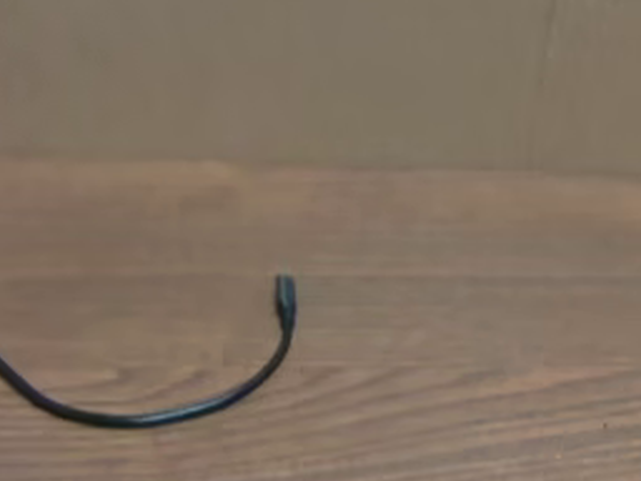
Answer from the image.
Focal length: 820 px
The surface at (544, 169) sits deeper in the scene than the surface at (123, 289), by 0.158 meters.
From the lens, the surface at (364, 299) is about 0.459 meters away.
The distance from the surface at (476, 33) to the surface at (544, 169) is 0.120 meters.
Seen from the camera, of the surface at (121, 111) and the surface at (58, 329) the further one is the surface at (121, 111).
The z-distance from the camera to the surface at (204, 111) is 0.612 meters.
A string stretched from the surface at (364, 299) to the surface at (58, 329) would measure 0.156 meters.
